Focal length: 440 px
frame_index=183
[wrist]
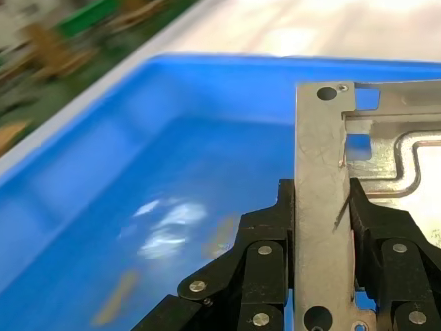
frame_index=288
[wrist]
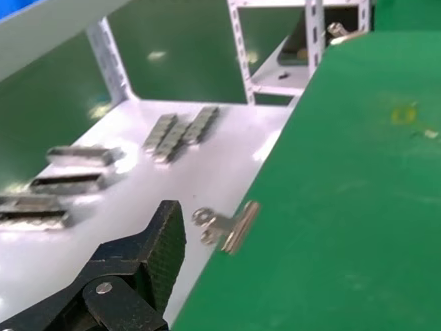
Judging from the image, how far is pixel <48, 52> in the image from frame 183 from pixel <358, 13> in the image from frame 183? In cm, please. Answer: 297.5
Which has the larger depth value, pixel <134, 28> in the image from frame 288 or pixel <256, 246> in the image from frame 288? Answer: pixel <134, 28> in the image from frame 288
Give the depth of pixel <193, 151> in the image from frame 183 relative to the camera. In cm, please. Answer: 44.8
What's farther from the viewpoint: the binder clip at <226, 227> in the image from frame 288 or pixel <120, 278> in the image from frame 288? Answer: binder clip at <226, 227> in the image from frame 288
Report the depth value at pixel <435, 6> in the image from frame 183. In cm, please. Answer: 51.6
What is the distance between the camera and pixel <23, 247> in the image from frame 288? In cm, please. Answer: 74.1
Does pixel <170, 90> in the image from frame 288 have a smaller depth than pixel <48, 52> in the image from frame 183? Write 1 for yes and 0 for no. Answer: 1
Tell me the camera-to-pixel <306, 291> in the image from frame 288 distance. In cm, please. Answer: 39.5
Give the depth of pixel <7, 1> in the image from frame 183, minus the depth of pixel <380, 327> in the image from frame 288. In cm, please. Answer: 321.4
